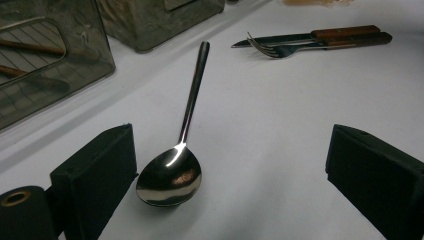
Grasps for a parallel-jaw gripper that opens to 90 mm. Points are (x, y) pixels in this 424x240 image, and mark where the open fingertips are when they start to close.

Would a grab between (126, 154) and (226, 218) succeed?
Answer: Yes

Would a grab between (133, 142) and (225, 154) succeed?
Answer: No

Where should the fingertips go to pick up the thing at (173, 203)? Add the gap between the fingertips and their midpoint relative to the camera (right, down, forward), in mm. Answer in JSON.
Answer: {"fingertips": [[128, 174], [217, 181]], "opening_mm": 56, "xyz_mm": [-24, 36, 135]}

